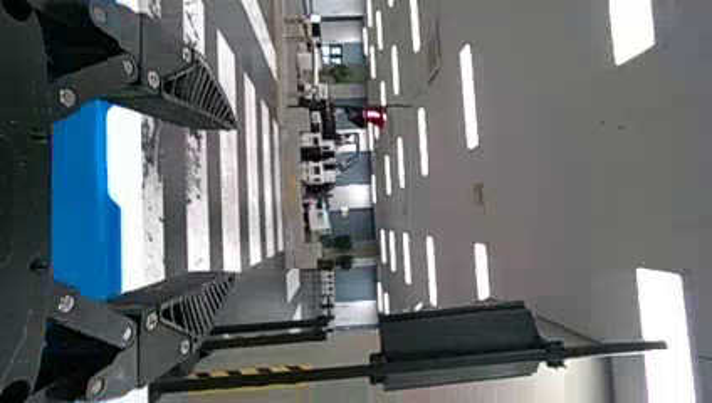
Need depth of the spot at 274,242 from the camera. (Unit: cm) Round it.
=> Roughly 480 centimeters.
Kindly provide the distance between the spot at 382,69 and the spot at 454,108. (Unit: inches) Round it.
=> Roughly 130 inches.
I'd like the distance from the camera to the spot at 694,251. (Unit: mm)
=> Roughly 1702 millimeters.
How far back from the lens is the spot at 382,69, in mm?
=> Roughly 7620 millimeters.
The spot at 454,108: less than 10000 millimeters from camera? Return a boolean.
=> True
